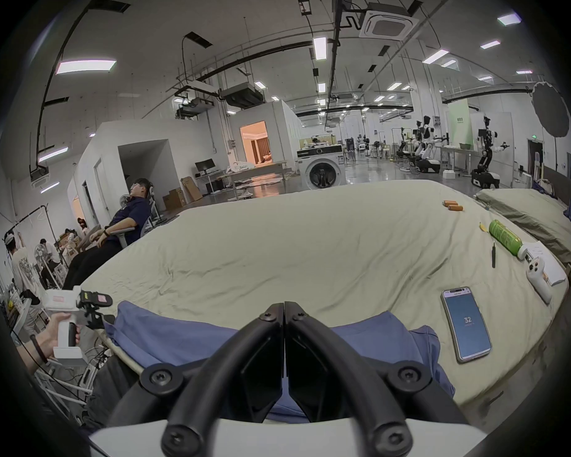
Which lies at a shorter distance from the camera: the point at (163, 213) or the point at (351, 213)?
The point at (351, 213) is in front.
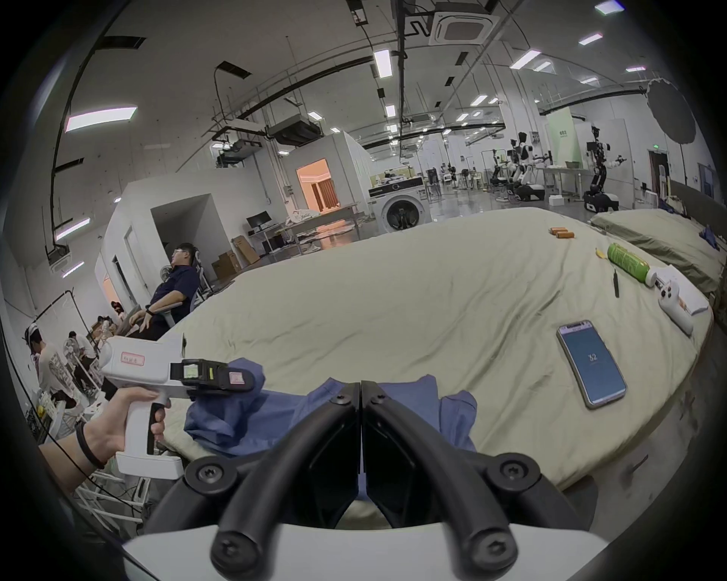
Which lies at a shorter distance from the camera: the point at (203, 199) or the point at (441, 381)?
The point at (441, 381) is in front.
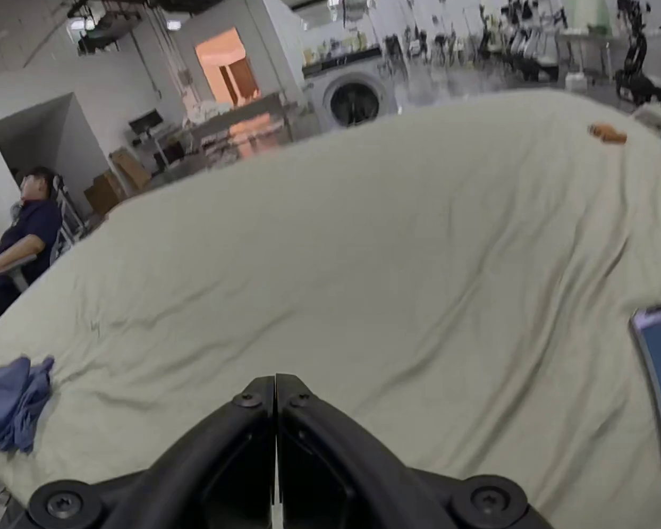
Which lies at a shorter distance from the camera: the point at (108, 177) or the point at (404, 370)?
The point at (404, 370) is in front.
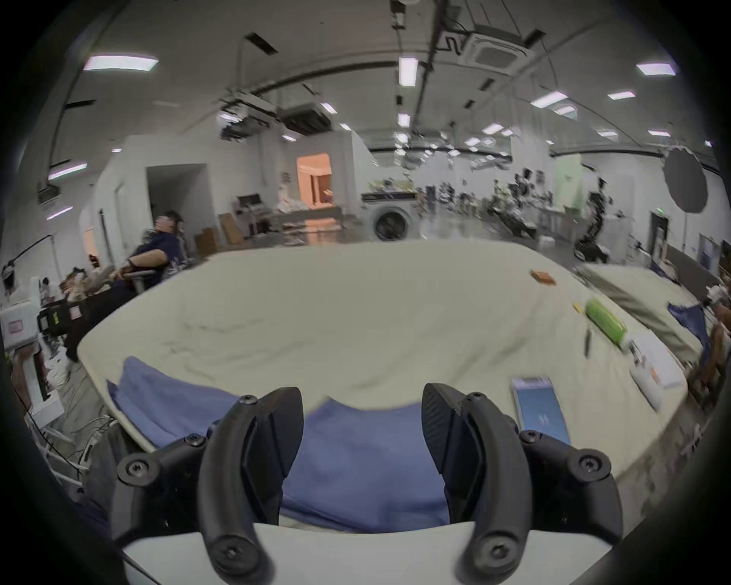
Which lies at a shorter distance from the camera: the point at (250, 322) or the point at (308, 392)?
The point at (308, 392) is in front.
